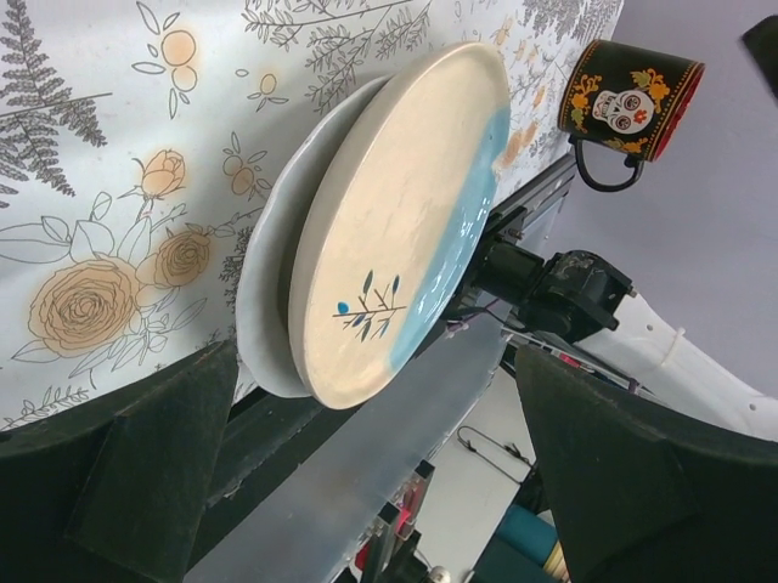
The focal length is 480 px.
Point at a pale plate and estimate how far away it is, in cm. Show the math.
Position in the image: (401, 205)
Edges: (316, 395), (476, 42)
Apparent size = sqrt((476 - 316)^2 + (395 - 42)^2) = 388 px
Actual size: about 18.1 cm
Distance from the camera = focal length * actual size / apparent size = 480 * 18.1 / 388 = 22.4 cm
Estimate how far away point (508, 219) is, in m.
0.561
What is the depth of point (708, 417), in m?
0.450
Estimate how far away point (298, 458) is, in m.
0.399
